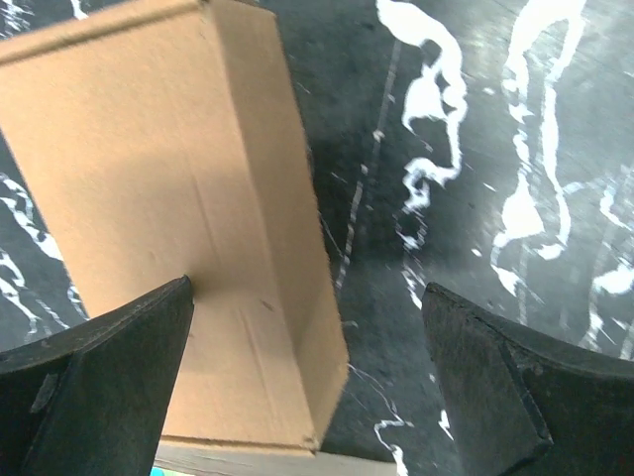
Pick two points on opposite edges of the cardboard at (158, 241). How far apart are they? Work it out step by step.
Actual size ≈ 10.6 cm
Opposite edges: (67, 265), (315, 202)
Apparent size = √((315 − 67)² + (265 − 202)²) = 256 px
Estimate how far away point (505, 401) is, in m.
0.084
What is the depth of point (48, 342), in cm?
8.6
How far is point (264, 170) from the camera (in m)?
0.132
